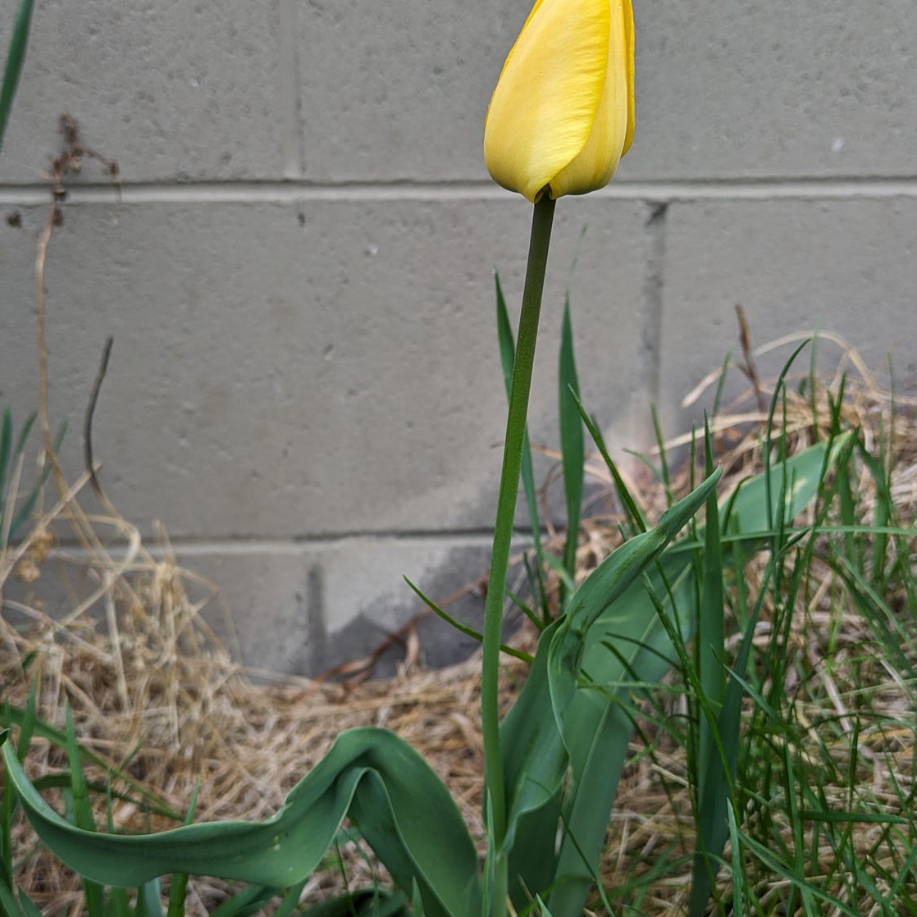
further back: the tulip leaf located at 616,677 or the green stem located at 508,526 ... tulip leaf
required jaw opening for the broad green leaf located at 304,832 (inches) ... 1.8
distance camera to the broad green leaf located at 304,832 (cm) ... 41.5
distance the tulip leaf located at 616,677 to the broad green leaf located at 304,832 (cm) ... 12.7
